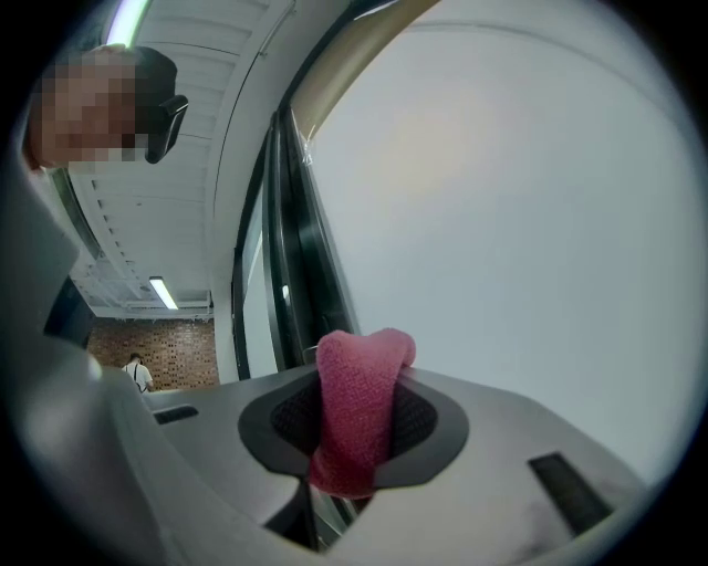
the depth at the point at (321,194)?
27 cm
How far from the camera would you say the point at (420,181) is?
15 cm
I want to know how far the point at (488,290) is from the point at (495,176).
10 cm
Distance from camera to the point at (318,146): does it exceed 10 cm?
yes
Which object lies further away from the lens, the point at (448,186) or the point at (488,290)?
the point at (448,186)
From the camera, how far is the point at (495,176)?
10 cm
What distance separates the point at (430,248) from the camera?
14 cm
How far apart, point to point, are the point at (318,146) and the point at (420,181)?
30 cm
